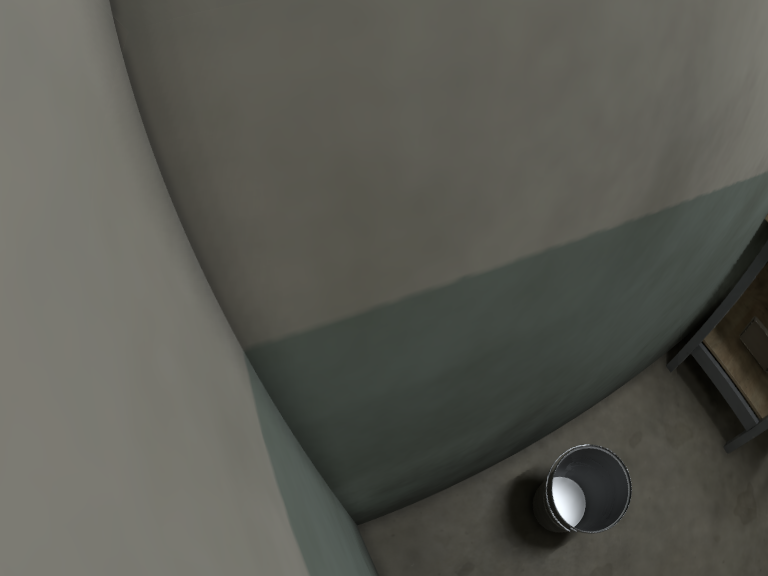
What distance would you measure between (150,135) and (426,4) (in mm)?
126

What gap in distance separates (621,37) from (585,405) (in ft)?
4.175

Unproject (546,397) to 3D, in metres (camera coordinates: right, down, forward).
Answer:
(0.341, 0.230, 0.723)

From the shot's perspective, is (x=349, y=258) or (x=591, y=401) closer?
(x=349, y=258)

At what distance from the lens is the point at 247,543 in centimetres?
9.4

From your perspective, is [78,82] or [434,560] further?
[434,560]

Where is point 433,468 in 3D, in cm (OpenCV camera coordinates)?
(10.9, 39.7, 76.4)

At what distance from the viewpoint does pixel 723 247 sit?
2.182 feet

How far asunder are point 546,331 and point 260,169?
0.395 m

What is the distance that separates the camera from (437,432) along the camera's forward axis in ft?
1.815

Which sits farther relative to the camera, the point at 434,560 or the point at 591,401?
the point at 591,401

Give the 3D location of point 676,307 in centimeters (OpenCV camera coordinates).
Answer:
(77.9, 5.2, 79.9)

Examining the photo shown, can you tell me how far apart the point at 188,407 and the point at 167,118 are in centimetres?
10.9

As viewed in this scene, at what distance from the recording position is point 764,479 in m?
0.939

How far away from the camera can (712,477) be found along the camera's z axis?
3.345ft

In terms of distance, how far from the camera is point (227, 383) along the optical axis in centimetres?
16.0

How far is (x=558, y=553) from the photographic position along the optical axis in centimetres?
95.0

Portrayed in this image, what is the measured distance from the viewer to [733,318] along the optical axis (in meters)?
1.265

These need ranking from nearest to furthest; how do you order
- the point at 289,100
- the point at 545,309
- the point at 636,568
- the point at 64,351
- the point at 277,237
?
the point at 64,351
the point at 289,100
the point at 277,237
the point at 545,309
the point at 636,568

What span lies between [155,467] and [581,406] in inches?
52.36

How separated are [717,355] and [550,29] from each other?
170.6cm

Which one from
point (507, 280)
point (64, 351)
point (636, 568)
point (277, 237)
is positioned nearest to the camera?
point (64, 351)

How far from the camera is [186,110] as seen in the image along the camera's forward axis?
12.4 centimetres
